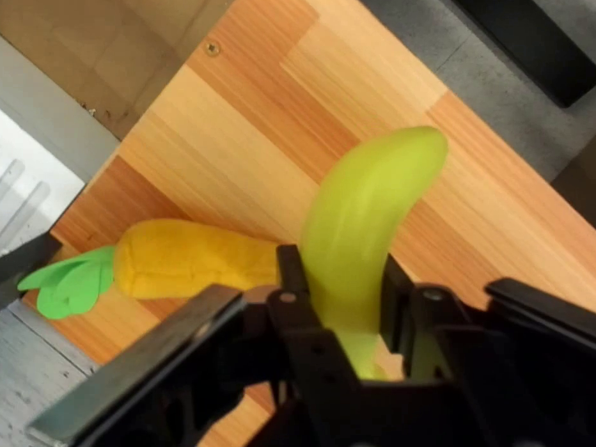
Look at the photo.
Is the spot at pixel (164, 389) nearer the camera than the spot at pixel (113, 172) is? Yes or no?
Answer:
yes
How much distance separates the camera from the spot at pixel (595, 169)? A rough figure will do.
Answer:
79 cm
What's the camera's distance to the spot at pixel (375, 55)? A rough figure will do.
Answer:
25 cm
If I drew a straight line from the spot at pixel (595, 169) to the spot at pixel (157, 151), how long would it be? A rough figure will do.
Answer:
76 cm
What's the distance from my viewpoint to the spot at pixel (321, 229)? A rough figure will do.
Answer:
16 cm
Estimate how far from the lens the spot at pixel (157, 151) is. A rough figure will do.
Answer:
27 cm
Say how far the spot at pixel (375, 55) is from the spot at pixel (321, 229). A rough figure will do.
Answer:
13 cm
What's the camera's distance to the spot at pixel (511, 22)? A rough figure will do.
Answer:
81 cm
